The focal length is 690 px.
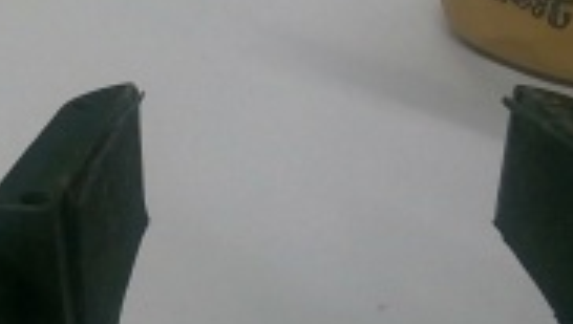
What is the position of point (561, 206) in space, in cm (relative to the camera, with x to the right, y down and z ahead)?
(3.4, 0.5, 8.7)

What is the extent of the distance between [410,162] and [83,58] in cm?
14.0

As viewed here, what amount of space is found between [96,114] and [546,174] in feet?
0.20

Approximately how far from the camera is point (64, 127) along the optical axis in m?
0.09

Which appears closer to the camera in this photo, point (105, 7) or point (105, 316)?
point (105, 316)

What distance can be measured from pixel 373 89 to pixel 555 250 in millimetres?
153

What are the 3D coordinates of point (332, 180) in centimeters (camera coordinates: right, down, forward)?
(1.4, 0.5, 21.2)

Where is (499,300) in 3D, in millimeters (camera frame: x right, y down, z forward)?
(54, 35, 178)

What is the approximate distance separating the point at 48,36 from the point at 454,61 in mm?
168

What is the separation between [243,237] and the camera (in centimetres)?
20.1

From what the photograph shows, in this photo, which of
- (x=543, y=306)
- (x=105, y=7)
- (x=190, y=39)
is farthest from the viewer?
(x=105, y=7)

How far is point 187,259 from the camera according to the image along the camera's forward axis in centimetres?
19.8

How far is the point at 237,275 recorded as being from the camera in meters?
0.19

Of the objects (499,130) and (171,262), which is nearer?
(171,262)

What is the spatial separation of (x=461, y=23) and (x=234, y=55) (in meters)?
0.09

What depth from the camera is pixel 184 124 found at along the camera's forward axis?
0.781 feet

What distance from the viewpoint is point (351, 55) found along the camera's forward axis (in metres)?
0.25

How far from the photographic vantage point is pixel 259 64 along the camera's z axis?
0.841 ft

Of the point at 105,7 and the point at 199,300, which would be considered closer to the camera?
the point at 199,300

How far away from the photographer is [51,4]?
304mm

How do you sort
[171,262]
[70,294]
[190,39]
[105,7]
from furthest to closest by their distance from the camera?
1. [105,7]
2. [190,39]
3. [171,262]
4. [70,294]

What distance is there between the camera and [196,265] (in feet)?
0.64

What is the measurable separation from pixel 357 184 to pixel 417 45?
7.0 centimetres
